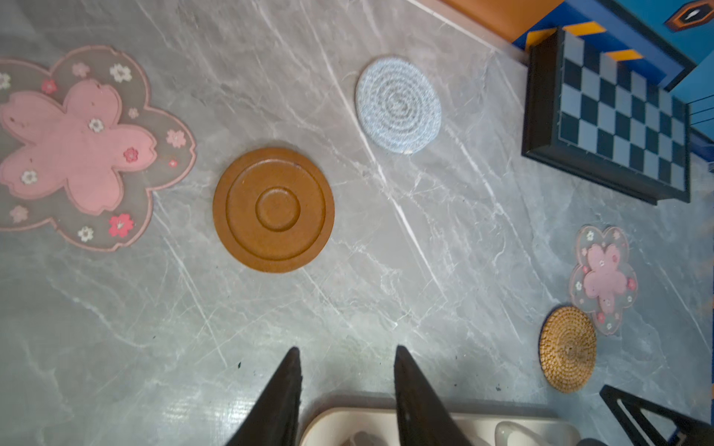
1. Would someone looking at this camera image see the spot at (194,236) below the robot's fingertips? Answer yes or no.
No.
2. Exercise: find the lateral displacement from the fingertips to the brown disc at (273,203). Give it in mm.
Left: 68 mm.
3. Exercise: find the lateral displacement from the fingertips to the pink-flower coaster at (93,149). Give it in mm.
Left: 202 mm.
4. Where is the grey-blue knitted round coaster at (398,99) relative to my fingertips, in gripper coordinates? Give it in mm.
Right: 60 mm, then up: 73 mm, then forward: 248 mm.
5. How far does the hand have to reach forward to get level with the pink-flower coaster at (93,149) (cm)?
14.4 cm.
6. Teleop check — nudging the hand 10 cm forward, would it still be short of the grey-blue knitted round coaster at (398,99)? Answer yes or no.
Yes.
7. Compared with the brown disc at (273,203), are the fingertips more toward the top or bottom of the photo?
Bottom.
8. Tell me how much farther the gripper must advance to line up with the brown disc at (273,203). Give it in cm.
15.7 cm.
